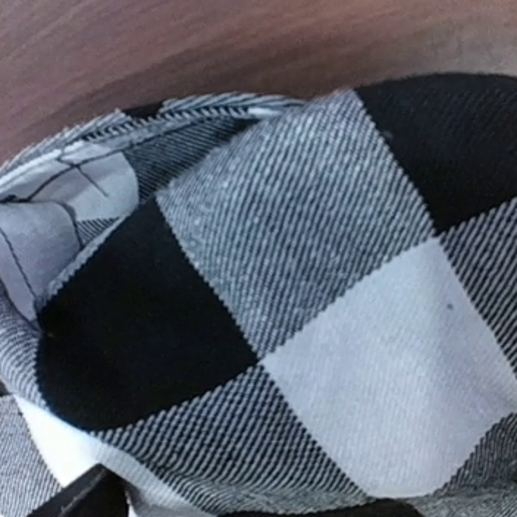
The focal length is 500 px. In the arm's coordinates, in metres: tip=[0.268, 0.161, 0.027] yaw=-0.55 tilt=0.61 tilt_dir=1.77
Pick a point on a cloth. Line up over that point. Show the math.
Cloth: at (320, 319)
Spot straight below the gripper: (328, 491)
Error right in the image ~ 0.005 m
Error up in the image ~ 0.039 m
Image right, in the arm's axes = (cos(yaw), sin(yaw)) = (cos(-0.55), sin(-0.55)) = (0.853, -0.523)
Image up, in the arm's axes = (-sin(yaw), cos(yaw)) = (0.523, 0.853)
Move = error right * image right + error up * image up = 0.005 * (0.853, -0.523) + 0.039 * (0.523, 0.853) = (0.025, 0.031) m
Goal = tip + move = (0.268, 0.161) + (0.025, 0.031) = (0.293, 0.192) m
Distance to move = sqrt(0.025**2 + 0.031**2) = 0.040 m
Lined up already (within 0.02 m)? 0.040 >= 0.02, so no
